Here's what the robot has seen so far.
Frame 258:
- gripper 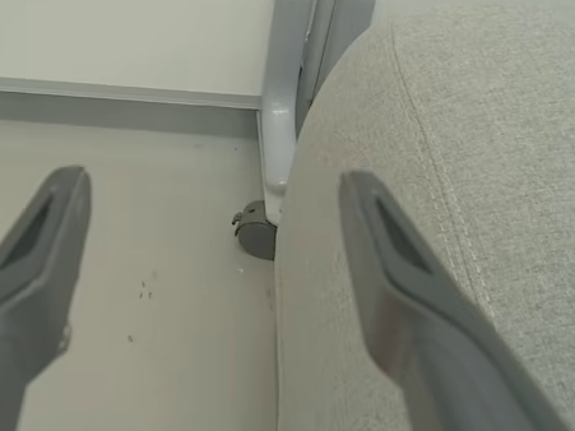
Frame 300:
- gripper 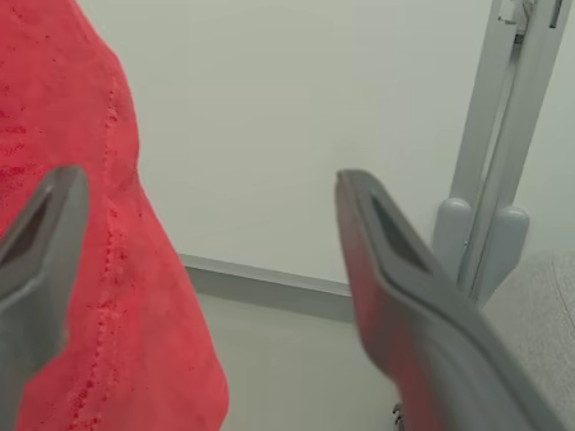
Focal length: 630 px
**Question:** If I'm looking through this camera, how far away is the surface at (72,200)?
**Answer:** 0.098 meters

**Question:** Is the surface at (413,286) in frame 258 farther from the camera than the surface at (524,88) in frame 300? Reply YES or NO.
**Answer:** NO

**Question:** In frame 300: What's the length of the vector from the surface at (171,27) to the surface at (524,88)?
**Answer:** 0.430 meters

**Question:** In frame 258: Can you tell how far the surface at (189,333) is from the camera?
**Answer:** 0.597 meters

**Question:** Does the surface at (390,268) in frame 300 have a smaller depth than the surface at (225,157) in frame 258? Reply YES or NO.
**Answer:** YES

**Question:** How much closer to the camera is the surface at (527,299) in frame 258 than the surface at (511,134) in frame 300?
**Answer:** 0.547 meters

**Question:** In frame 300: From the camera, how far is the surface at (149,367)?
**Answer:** 0.164 meters

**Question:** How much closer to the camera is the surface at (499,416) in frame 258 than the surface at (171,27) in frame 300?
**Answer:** 0.700 meters

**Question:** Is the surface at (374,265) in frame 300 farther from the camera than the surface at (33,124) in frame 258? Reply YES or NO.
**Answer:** NO

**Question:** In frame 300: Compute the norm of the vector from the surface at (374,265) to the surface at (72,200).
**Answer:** 0.048 meters

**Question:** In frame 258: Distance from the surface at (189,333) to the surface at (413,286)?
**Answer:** 0.530 meters

